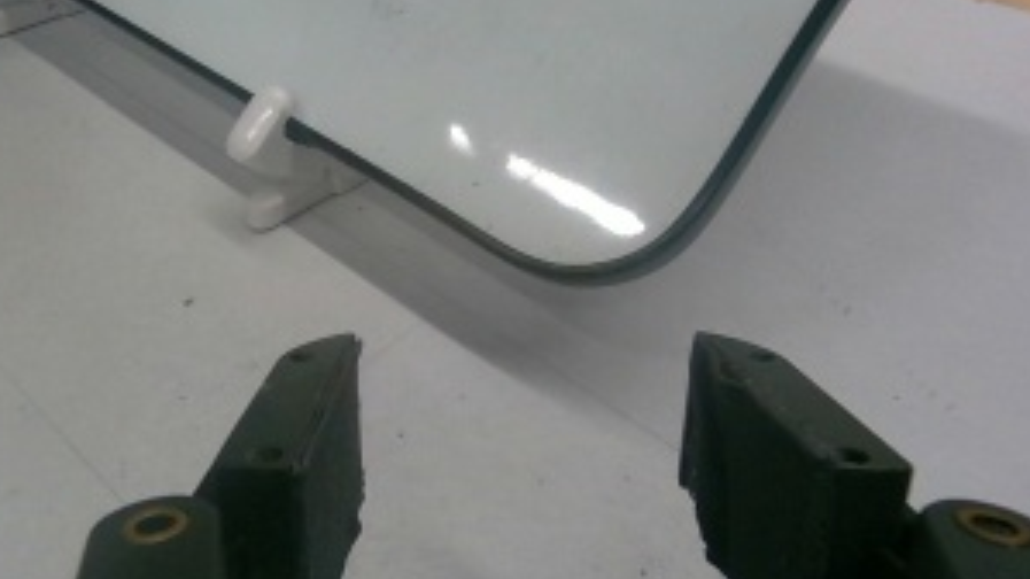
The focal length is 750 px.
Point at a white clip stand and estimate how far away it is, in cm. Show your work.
Location: (304, 174)
Edges: (252, 96), (307, 207)
Apparent size = √((307 − 252)² + (207 − 96)²) = 124 px
Real size ≈ 3.5 cm
Depth = focal length × real size / apparent size = 750 × 3.5 / 124 = 21.2 cm
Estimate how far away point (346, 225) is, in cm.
22.0
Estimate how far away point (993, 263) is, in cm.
21.3
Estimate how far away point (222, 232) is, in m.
0.22
